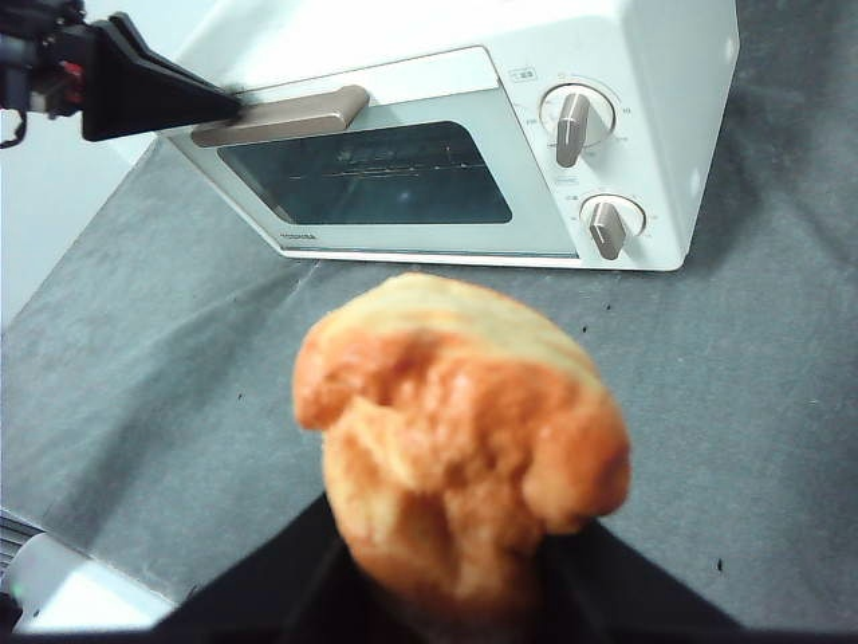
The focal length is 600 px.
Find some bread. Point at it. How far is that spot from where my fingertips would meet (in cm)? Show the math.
Where the fingertips would meet: pixel (444, 465), depth: about 12.3 cm
Bread: pixel (463, 435), depth: about 7.7 cm
Ahead = object depth - fingertip depth = 7.7 - 12.3 = -4.6 cm
Right of the fingertips: about 0.2 cm
Down from the fingertips: about -1.5 cm
Total distance = sqrt(ahead^2 + right^2 + down^2) = sqrt((-4.6)^2 + 0.2^2 + (-1.5)^2) = 4.8 cm
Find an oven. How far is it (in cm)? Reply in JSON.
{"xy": [630, 81], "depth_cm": 26.6}
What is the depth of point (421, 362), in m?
0.081
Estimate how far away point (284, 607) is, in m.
0.070
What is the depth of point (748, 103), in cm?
44.7
